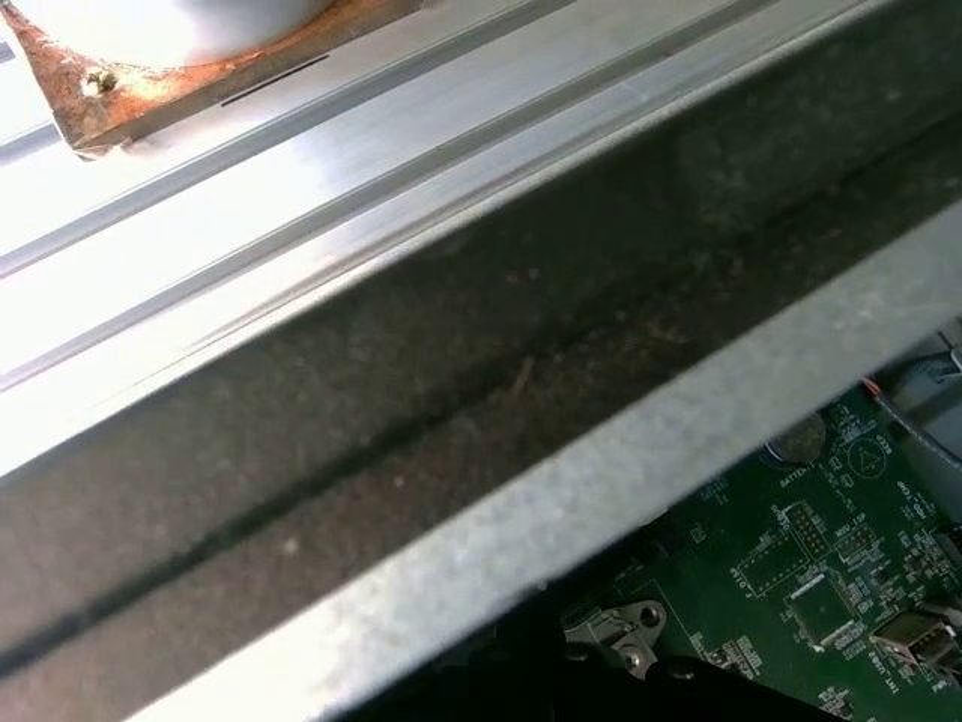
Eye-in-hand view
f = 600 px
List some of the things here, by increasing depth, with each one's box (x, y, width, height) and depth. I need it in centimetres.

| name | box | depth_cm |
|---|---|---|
| gray metal bar | [131, 203, 831, 519] | 2.9 |
| green circuit board | [573, 391, 389, 331] | 17.6 |
| gray metal bar | [0, 0, 897, 475] | 20.4 |
| rusty metal plate | [0, 0, 422, 158] | 20.9 |

